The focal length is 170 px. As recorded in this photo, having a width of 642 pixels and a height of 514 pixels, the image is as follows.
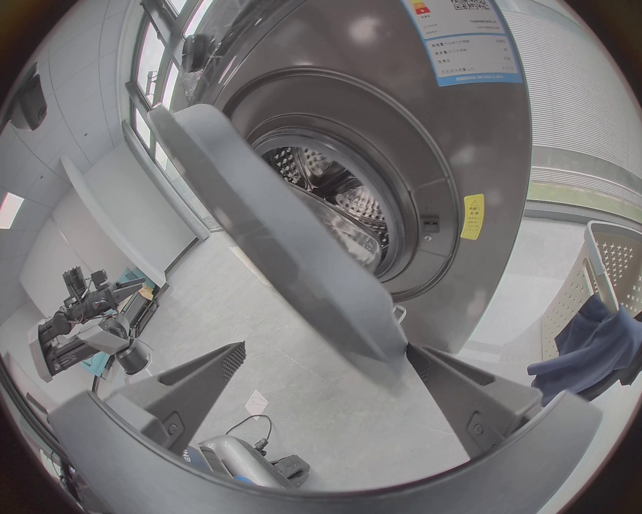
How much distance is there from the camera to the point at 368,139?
144 mm

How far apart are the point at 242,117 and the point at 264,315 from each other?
2.863 ft

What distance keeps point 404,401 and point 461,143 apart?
1.902 ft

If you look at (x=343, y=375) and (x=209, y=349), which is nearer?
(x=343, y=375)

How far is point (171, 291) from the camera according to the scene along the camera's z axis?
1.922 meters

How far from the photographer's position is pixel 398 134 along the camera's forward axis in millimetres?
125

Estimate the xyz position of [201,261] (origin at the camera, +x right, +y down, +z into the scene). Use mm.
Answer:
(-1648, 62, 2096)

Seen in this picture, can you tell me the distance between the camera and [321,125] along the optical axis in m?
0.156

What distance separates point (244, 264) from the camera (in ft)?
4.629

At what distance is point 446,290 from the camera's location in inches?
9.09

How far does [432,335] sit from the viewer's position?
36.4cm

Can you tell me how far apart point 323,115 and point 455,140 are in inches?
4.87

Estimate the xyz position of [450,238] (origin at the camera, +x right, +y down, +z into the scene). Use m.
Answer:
(0.147, -0.020, 0.170)

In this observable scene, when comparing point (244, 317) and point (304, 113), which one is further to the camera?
point (244, 317)

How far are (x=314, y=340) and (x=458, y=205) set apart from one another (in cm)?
65.6

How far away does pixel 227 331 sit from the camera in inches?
35.58

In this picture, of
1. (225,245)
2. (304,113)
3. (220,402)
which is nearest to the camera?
(304,113)

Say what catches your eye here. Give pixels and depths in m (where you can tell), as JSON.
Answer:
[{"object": "steel drum", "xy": [335, 195], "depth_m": 0.603}, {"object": "cable", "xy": [261, 444]}]
